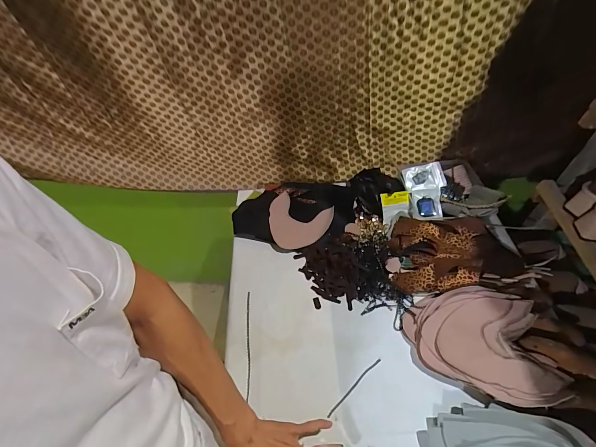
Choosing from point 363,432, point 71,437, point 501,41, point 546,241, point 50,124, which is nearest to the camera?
point 71,437

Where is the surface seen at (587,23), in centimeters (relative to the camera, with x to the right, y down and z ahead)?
(58.3, -40.4, 62.7)

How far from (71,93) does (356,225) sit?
821 millimetres

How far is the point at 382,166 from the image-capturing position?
3.231 ft

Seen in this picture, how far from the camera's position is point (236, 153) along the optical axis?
3.154 feet

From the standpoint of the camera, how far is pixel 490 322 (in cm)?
60.6

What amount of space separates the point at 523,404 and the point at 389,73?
2.373 ft

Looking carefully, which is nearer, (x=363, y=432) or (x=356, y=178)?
(x=363, y=432)

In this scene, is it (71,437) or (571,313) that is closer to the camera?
(71,437)

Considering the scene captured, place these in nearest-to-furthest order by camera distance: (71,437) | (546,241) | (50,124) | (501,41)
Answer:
1. (71,437)
2. (501,41)
3. (546,241)
4. (50,124)

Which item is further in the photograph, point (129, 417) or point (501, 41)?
point (501, 41)

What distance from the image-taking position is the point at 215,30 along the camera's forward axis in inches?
27.32

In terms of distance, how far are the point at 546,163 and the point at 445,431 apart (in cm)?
84.8

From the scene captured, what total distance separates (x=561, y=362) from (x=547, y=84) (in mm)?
616

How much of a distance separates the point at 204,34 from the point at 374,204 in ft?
1.831

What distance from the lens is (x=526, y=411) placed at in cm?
51.8

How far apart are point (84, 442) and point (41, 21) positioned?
2.757 feet

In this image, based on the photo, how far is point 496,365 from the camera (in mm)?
552

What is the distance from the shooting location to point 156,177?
102.7 centimetres

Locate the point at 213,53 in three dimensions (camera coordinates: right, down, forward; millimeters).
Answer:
(-197, -398, 729)

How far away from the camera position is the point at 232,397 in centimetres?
42.9

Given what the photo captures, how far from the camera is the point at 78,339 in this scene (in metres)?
0.238

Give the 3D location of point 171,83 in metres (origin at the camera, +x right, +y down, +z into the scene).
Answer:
(-0.311, -0.346, 0.769)
